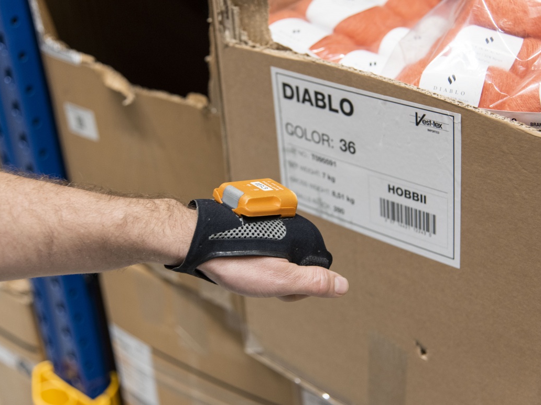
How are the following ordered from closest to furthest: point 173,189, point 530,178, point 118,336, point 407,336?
point 530,178
point 407,336
point 173,189
point 118,336

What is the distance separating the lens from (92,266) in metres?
0.54

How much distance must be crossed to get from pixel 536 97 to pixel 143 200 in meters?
0.34

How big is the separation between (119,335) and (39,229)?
0.64m

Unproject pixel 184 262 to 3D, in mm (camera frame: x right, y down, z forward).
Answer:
(-74, 52, 505)

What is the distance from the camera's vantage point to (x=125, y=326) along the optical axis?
1075 mm

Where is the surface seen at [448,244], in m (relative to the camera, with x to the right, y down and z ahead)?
(0.15, 0.04, 0.50)

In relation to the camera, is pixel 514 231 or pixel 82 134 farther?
pixel 82 134

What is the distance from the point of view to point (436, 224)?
1.67 ft

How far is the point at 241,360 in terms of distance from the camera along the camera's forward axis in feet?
2.87

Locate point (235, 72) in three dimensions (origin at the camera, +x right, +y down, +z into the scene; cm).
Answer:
(-4, -14, 62)

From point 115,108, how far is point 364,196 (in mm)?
417

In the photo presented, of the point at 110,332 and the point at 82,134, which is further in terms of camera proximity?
the point at 110,332

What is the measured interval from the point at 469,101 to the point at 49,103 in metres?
0.73

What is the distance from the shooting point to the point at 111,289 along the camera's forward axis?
41.5 inches

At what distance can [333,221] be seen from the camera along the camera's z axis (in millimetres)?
603

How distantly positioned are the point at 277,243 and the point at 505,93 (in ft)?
0.72

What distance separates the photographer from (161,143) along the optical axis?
0.78 m

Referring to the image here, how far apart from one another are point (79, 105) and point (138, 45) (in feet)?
0.46

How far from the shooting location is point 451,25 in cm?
54

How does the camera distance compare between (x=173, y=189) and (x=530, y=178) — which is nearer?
(x=530, y=178)

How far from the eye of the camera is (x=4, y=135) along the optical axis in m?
1.00

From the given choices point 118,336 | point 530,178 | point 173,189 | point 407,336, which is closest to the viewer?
point 530,178
